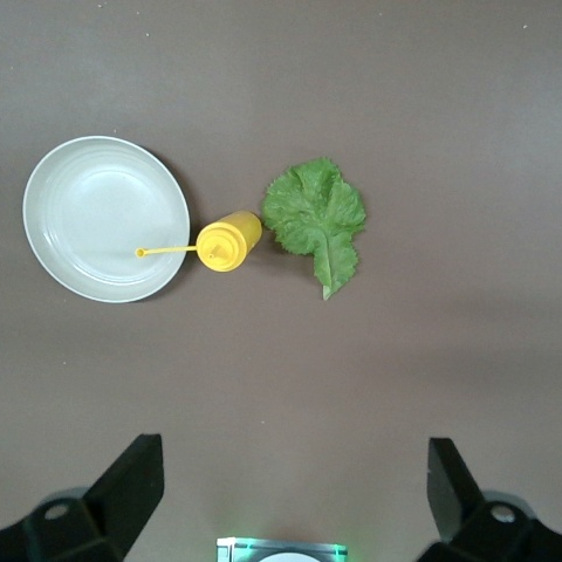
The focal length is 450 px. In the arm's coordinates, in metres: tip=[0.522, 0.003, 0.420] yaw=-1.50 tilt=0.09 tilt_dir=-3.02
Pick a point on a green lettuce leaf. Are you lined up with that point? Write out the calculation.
Green lettuce leaf: pixel (315, 211)
Spot straight below the gripper: (315, 264)
Gap right in the image ≈ 0.001 m
Gap up in the image ≈ 0.064 m
Image right, in the arm's axes = (cos(yaw), sin(yaw)) = (cos(-1.50), sin(-1.50)) = (0.071, -0.997)
Image up, in the arm's axes = (-sin(yaw), cos(yaw)) = (0.997, 0.071)
Move = gap right × image right + gap up × image up = 0.001 × (0.071, -0.997) + 0.064 × (0.997, 0.071) = (0.064, 0.004) m
Goal = tip + move = (0.522, 0.003) + (0.064, 0.004) = (0.586, 0.007) m
Distance to move = √(0.064² + 0.004²) = 0.064 m
Lined up (within 0.02 m)? 0.064 ≥ 0.02, so no
